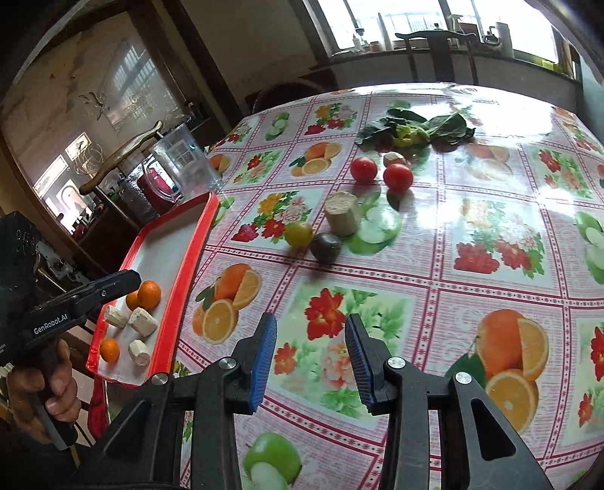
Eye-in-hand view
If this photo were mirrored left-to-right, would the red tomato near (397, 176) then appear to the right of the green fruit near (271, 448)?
no
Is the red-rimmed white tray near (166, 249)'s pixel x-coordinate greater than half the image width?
no
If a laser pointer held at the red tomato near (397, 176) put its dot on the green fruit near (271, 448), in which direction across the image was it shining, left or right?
left
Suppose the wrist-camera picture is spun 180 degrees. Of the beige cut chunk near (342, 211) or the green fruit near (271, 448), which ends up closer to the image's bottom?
the beige cut chunk
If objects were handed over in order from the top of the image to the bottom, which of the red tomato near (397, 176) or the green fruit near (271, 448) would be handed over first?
the red tomato
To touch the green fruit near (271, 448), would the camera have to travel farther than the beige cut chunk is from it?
no
